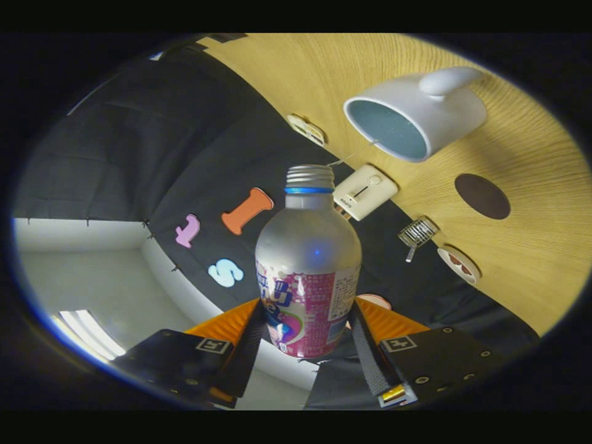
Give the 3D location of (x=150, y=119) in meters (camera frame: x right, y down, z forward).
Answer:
(-0.556, -0.459, 0.518)

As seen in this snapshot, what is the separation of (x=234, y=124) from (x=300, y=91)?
0.59m

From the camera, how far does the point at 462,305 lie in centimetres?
72.2

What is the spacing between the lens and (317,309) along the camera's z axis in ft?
0.34

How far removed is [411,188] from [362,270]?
55.9cm

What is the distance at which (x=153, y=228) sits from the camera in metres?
1.10

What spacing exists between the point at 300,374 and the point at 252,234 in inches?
59.84

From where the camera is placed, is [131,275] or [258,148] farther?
[131,275]

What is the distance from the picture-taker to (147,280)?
5.013 ft

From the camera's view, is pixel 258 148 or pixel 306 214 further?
pixel 258 148

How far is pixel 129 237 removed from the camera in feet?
4.81

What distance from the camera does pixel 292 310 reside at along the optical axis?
105 mm

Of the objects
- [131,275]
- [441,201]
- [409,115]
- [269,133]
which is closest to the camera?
[409,115]

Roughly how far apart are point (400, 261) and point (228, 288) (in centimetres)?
91.7

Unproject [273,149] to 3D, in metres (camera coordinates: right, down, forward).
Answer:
(-0.103, -0.379, 0.864)

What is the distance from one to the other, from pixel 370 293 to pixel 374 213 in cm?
44.0

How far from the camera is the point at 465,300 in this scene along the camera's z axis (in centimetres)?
72.6

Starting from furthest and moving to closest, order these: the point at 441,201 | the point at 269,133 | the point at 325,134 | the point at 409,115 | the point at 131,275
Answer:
the point at 131,275
the point at 269,133
the point at 325,134
the point at 441,201
the point at 409,115

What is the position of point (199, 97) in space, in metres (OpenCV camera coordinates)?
(-0.393, -0.583, 0.597)

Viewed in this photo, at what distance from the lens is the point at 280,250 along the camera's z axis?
3.98 inches

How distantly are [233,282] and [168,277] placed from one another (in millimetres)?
1007

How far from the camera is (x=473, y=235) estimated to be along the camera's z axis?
11.93 inches

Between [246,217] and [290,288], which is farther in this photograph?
[246,217]
